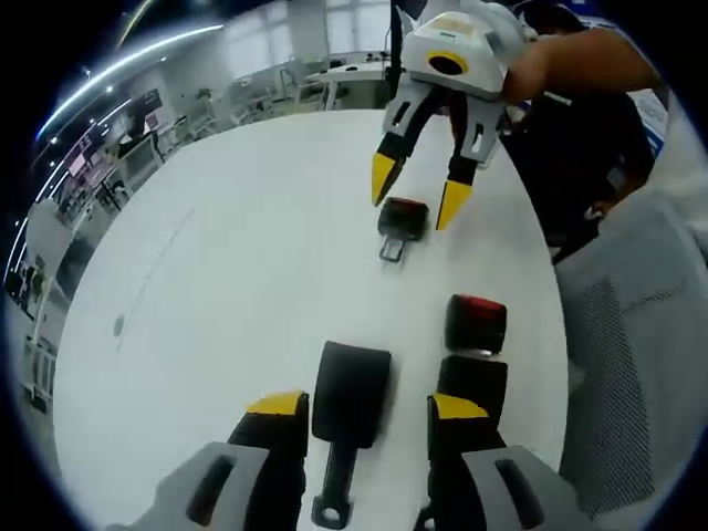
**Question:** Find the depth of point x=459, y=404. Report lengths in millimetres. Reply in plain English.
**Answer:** Point x=459, y=404 has a depth from the camera of 88 millimetres.

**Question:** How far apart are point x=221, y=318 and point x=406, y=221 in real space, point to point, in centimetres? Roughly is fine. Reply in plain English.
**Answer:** The real-world distance between point x=221, y=318 and point x=406, y=221 is approximately 21 centimetres.

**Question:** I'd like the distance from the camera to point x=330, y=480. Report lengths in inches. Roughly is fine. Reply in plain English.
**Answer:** The depth of point x=330, y=480 is 5 inches.

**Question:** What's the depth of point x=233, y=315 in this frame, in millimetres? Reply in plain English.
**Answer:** Seen from the camera, point x=233, y=315 lies at a depth of 208 millimetres.

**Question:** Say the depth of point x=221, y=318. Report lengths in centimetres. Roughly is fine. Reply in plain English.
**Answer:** Point x=221, y=318 has a depth from the camera of 21 centimetres.

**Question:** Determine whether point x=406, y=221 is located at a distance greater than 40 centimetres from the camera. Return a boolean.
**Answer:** false

